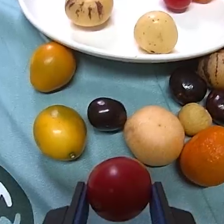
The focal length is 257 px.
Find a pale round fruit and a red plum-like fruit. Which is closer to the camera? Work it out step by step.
Pale round fruit: at (152, 135), depth ≈ 17.4 cm
Red plum-like fruit: at (119, 188), depth ≈ 10.7 cm
Comparison: 10.7 < 17.4
Answer: red plum-like fruit
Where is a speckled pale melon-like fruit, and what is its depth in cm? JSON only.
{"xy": [88, 6], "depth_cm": 20.6}
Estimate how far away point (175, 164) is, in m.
0.19
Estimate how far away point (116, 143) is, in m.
0.20
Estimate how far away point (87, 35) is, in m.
0.23
